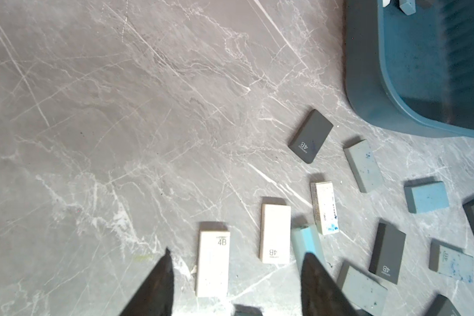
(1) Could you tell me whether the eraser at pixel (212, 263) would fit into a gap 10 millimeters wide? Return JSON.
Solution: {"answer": false}
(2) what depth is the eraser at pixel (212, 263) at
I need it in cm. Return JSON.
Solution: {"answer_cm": 20.6}
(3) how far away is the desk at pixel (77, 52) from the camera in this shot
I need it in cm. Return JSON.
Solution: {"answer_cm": 22.0}
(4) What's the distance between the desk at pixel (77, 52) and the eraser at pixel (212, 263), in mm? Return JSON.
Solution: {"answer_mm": 196}
